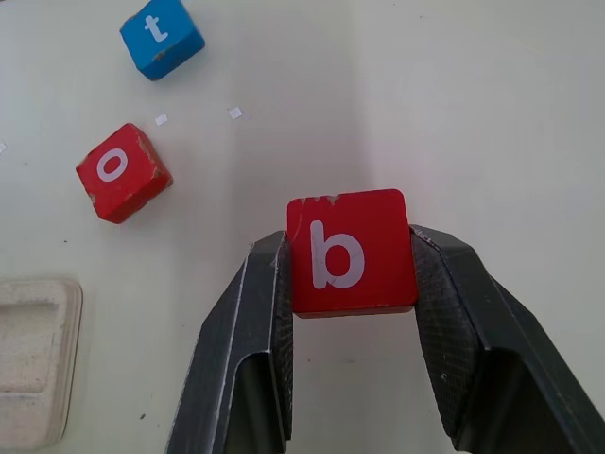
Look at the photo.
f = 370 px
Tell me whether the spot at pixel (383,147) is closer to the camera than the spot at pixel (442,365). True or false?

false

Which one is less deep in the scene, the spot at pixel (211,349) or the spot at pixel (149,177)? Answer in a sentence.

The spot at pixel (211,349) is nearer.

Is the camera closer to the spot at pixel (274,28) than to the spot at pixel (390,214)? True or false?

false

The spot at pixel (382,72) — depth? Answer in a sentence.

It's 13.7cm away.

